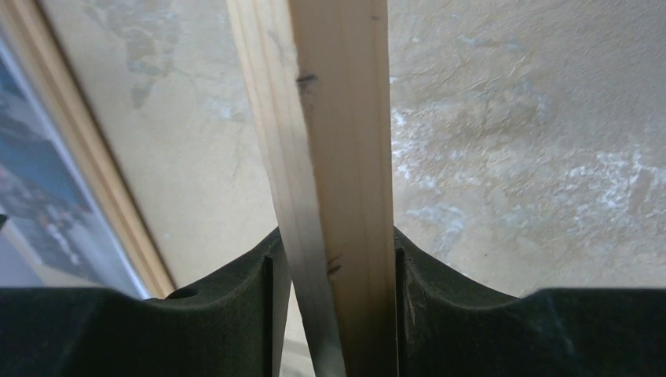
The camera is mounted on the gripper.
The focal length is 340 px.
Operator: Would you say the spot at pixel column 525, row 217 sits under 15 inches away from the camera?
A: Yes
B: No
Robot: A
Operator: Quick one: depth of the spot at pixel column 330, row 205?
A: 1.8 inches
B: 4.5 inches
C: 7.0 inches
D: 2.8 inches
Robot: D
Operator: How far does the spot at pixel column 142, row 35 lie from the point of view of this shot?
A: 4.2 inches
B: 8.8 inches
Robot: B
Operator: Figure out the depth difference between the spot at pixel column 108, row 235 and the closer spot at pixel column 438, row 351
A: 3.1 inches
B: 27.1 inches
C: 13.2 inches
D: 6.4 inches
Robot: C
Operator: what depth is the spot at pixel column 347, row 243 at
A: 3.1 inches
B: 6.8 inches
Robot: A
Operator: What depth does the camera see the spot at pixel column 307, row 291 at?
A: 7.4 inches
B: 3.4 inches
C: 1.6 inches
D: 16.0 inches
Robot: B
